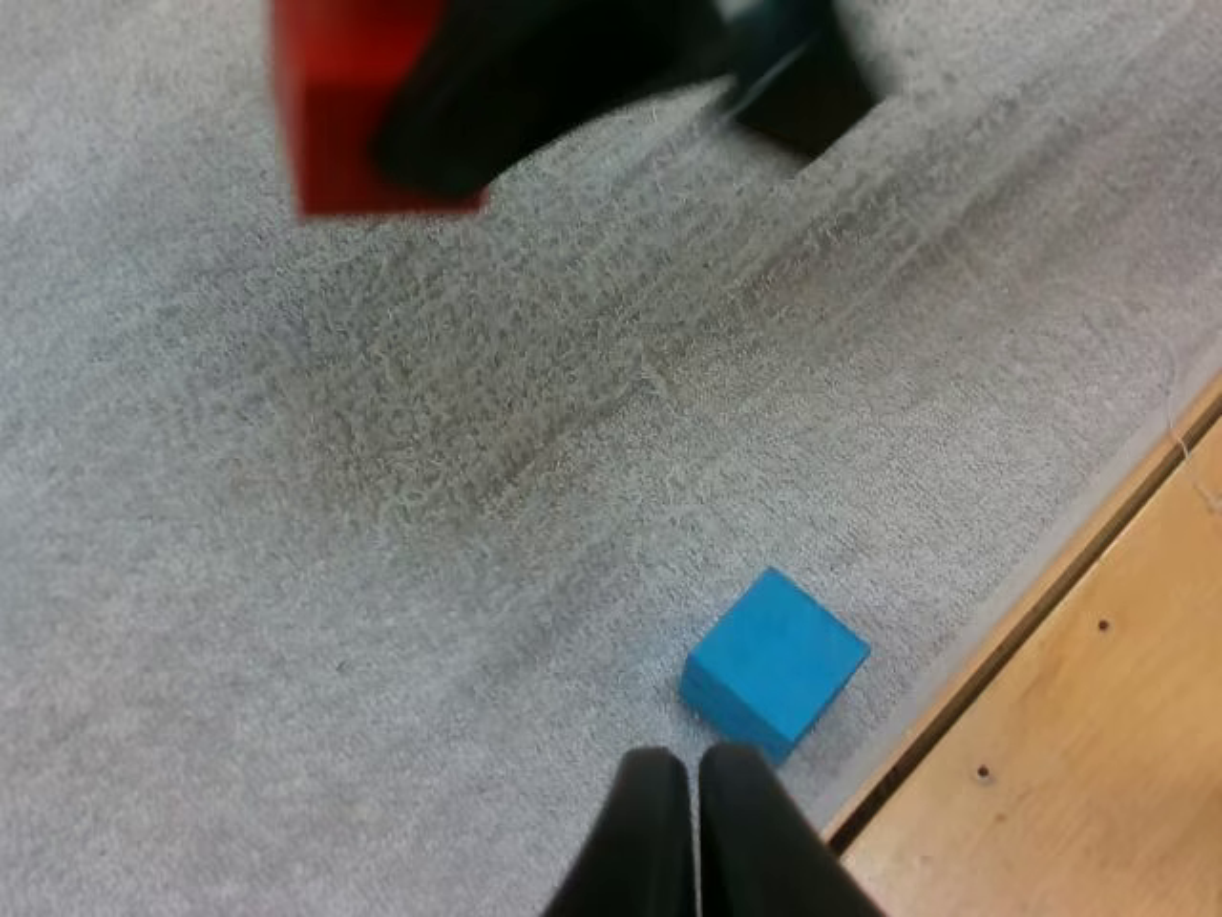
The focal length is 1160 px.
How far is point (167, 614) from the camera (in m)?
0.382
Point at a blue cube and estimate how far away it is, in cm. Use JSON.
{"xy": [776, 658], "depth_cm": 33.9}
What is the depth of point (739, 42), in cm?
16.2
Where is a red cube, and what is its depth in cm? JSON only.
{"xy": [344, 107], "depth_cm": 21.5}
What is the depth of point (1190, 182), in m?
0.482
